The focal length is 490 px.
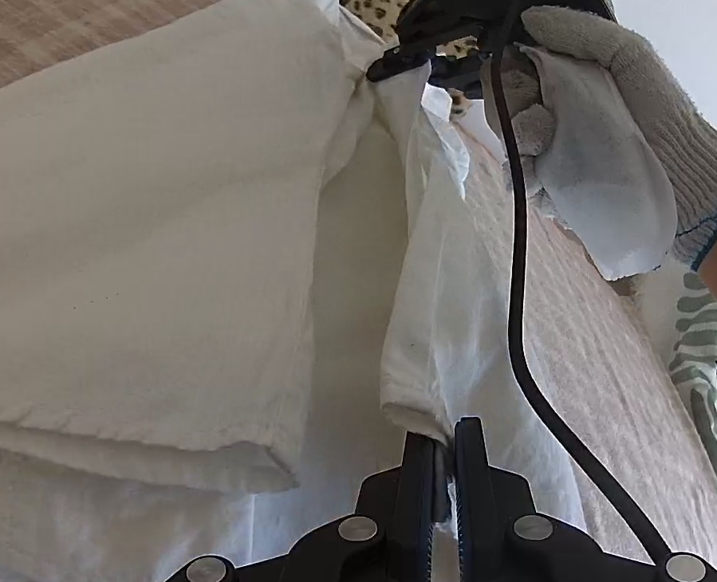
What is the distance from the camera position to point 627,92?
17.9cm

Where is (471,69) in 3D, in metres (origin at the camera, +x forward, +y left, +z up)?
(0.275, -0.065, 0.138)

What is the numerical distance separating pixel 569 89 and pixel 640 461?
328mm

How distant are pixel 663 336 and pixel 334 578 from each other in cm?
90.5

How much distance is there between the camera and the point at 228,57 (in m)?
0.219

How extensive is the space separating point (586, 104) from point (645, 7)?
64.0 centimetres

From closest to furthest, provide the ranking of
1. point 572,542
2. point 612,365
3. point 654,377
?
point 572,542
point 612,365
point 654,377

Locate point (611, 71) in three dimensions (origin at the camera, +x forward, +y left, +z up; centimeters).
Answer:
(18.6, -11.2, 10.3)

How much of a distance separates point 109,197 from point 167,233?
0.023 m

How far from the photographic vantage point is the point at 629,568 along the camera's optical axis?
6.0 centimetres

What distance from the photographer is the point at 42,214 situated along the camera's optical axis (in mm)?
121

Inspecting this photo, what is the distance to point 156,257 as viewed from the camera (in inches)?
5.56

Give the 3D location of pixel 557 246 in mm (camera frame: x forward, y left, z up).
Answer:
(595, -255, 59)

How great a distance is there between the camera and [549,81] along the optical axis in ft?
0.643

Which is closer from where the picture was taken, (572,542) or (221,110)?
(572,542)

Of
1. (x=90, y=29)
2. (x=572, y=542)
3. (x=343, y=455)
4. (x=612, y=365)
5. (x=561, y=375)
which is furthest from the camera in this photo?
(x=612, y=365)

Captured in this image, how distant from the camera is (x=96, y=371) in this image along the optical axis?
110mm

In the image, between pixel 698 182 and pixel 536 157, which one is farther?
pixel 536 157

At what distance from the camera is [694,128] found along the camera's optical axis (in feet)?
0.535

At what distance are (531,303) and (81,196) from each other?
334 mm

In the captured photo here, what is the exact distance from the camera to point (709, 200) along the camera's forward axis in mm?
161

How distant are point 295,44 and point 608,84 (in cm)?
17.8
